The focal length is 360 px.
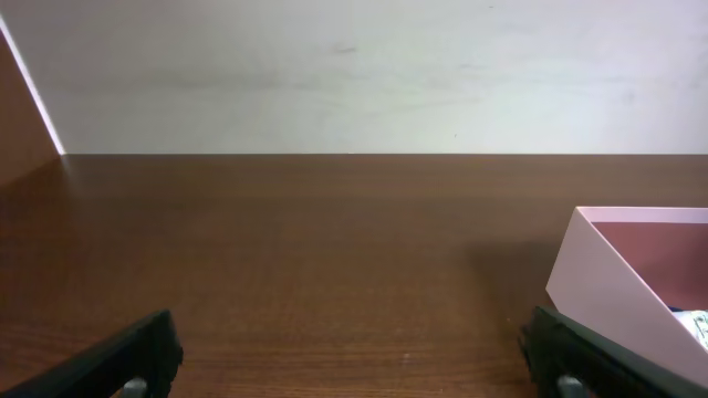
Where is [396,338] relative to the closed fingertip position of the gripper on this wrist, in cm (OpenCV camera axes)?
(3.5, 8.1, 20.0)

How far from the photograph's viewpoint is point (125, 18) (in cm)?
52.5

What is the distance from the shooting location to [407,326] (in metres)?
0.30

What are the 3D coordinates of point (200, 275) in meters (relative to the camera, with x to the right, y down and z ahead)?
(-0.156, 0.077, 0.362)

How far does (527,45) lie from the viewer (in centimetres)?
53.1

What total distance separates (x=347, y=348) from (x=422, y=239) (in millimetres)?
168

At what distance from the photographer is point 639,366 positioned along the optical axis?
2.46 inches

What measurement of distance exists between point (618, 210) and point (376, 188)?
0.29m

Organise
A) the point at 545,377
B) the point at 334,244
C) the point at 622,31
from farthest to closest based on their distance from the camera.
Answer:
the point at 622,31
the point at 334,244
the point at 545,377

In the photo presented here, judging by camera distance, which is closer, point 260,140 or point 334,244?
point 334,244

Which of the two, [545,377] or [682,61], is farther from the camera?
[682,61]

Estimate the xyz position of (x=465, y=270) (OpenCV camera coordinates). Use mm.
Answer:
(113, 72, 367)

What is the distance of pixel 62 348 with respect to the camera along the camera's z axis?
11.35 inches

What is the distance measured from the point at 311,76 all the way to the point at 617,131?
0.52 metres

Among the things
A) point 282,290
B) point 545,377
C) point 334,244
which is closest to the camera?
point 545,377

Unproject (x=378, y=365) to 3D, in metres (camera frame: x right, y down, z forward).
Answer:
(0.018, 0.127, 0.274)

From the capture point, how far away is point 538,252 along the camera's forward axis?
0.39 metres

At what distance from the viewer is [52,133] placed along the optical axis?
0.61 meters

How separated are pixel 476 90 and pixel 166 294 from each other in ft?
1.67

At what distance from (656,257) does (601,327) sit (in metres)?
0.11

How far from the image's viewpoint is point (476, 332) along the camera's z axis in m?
0.30

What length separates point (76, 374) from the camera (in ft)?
0.20

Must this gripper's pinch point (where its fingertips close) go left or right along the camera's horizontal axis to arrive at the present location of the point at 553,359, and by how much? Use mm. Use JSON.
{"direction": "right", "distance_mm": 47}

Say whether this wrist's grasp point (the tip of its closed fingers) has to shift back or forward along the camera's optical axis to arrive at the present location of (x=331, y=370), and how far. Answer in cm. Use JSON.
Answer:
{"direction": "forward", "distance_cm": 17.5}

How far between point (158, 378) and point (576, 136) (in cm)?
68.3

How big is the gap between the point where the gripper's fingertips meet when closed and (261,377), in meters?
0.21
